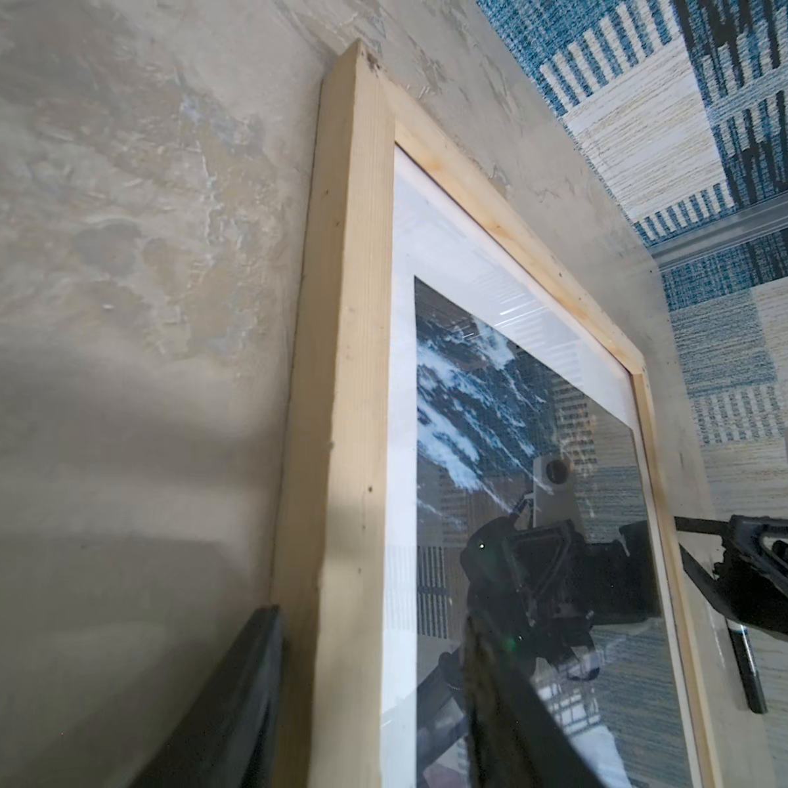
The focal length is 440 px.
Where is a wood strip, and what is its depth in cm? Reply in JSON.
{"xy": [331, 523], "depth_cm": 10.5}
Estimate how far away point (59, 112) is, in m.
0.099
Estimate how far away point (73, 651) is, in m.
0.081
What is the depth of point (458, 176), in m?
0.205
